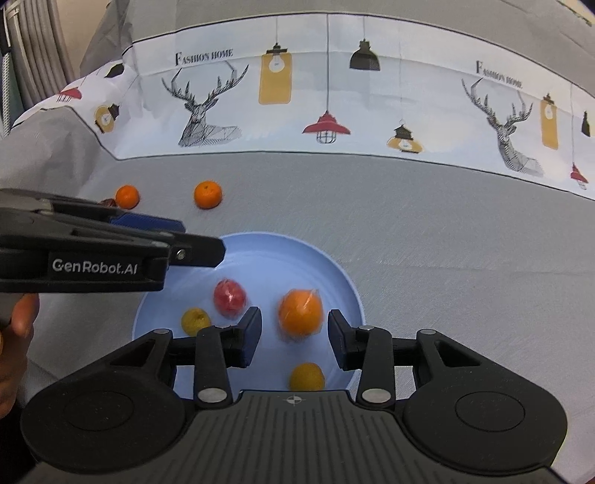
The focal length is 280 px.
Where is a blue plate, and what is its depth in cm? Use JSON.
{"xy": [269, 264], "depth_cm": 27.8}
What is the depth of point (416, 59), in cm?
40.0
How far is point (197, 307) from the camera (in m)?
0.253
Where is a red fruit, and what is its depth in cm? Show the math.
Pixel: (230, 299)
Edge pixels: (223, 315), (236, 281)
Size in pixels = sqrt((236 - 223)^2 + (315 - 281)^2) = 36 px
True size: about 3.2 cm
Distance from the camera = focal length * true size / size in pixels = 280 * 3.2 / 36 = 24.9 cm
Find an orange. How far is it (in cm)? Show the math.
Pixel: (207, 192)
Edge pixels: (208, 180), (208, 209)
Size in pixels = 209 - 180 = 29 px
True size: about 3.8 cm
Distance from the camera = focal length * true size / size in pixels = 280 * 3.8 / 29 = 36.7 cm
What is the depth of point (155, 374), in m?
0.062
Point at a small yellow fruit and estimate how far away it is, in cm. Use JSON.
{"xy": [195, 319], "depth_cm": 22.3}
